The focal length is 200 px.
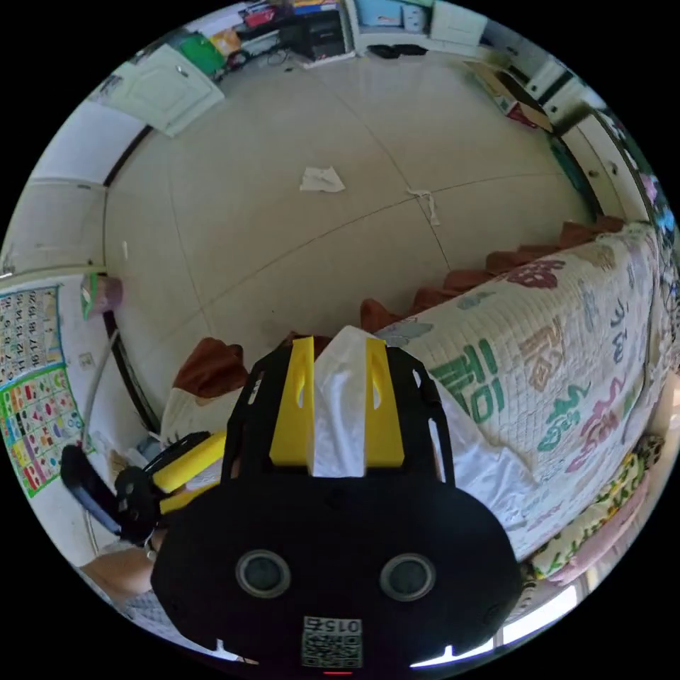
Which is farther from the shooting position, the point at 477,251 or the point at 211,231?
the point at 211,231

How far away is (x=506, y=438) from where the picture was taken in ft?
0.451

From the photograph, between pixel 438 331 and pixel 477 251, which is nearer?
pixel 438 331

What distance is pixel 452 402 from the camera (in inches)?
5.55

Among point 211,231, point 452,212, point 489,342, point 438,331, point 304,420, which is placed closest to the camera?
point 304,420

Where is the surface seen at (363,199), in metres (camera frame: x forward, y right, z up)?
(0.502, 0.075, 0.442)

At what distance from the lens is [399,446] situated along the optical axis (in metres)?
0.062

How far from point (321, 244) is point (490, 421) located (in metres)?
0.583

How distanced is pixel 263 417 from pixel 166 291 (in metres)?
0.967

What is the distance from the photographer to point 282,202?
1.752 ft

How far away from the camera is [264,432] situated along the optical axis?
66 mm

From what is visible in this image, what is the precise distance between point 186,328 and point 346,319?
0.652 m

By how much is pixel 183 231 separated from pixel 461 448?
3.450ft

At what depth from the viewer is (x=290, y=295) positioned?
589 millimetres

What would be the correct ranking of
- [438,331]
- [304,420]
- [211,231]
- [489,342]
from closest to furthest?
[304,420] < [489,342] < [438,331] < [211,231]

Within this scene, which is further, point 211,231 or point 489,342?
point 211,231

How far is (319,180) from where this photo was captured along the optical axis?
1.649 feet

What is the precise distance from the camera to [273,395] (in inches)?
3.13

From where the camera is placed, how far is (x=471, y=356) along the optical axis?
5.87 inches

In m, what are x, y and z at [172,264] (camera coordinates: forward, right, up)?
(0.631, -0.710, 0.349)

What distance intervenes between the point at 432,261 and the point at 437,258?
19mm

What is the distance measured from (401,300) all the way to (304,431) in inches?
21.39

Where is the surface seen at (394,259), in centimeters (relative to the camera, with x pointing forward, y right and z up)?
(52.8, 16.3, 24.9)
